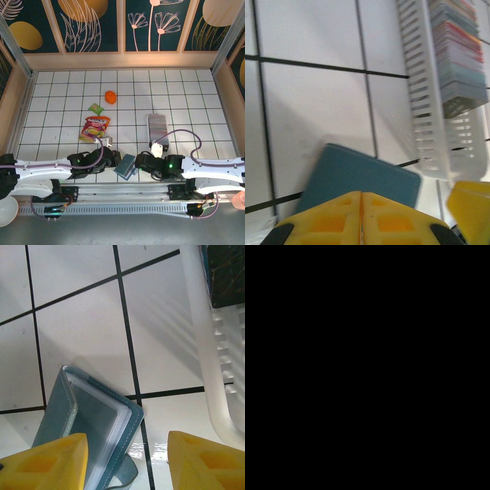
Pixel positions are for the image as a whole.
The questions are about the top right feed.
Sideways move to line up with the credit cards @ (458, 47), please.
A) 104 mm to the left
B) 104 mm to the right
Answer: B
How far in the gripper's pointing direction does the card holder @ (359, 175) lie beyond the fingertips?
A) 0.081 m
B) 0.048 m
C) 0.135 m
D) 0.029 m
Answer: B
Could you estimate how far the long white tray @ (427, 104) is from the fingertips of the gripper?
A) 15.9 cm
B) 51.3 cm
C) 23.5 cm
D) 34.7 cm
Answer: A
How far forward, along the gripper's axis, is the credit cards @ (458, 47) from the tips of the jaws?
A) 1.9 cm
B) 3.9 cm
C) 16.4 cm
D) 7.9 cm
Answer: C
